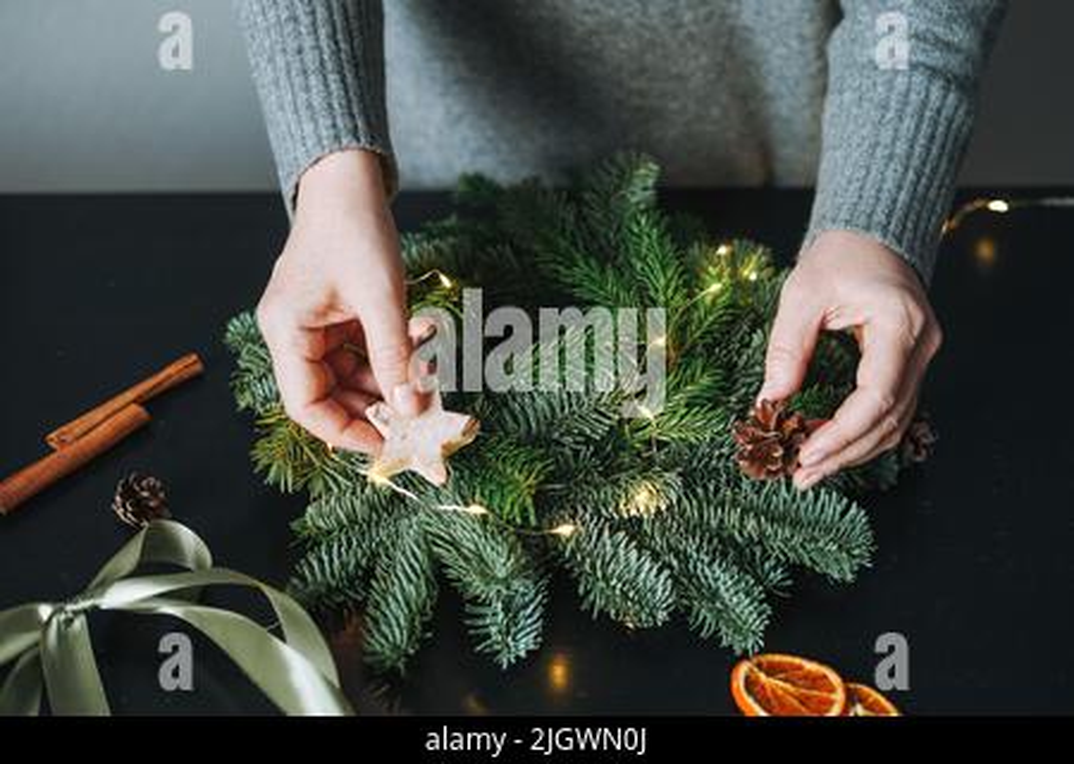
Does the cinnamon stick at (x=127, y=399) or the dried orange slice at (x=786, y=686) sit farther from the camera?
the cinnamon stick

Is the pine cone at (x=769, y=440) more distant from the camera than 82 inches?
no

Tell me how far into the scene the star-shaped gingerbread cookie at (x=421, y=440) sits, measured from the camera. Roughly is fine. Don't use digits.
thirty-nine inches

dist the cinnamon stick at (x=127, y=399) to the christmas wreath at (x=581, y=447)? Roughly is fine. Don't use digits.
eleven inches

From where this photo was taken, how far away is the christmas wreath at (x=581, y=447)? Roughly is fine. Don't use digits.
forty-one inches

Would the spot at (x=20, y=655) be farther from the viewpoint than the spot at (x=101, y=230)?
no

